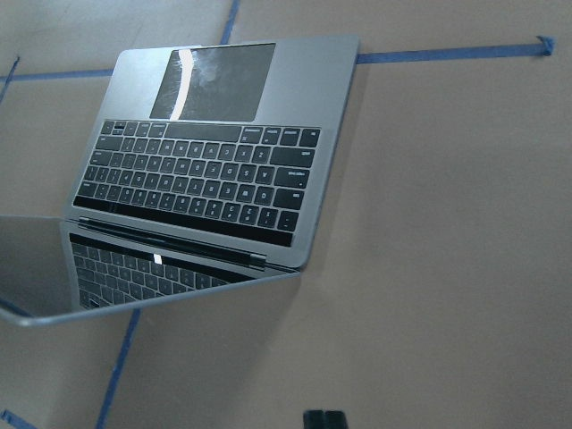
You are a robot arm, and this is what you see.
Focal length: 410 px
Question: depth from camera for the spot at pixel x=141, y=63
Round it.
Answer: 48 cm.

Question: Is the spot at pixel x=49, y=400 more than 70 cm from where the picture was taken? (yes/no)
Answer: No.

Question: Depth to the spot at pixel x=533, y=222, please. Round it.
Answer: 27 cm.

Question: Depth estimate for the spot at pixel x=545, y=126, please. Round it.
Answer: 28 cm.

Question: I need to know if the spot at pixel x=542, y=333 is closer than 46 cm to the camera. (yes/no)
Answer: Yes.

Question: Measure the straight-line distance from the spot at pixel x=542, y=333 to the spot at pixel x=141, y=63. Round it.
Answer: 47 cm.

